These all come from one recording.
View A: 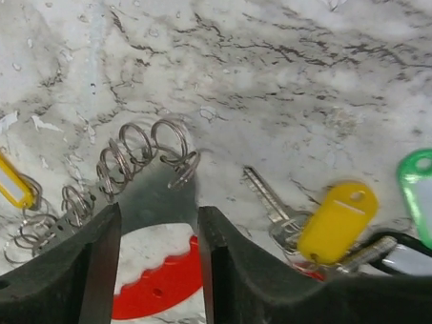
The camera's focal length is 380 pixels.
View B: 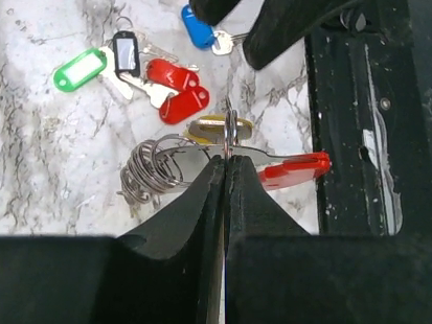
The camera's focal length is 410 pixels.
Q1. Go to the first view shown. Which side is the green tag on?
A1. right

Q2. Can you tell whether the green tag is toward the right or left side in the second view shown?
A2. left

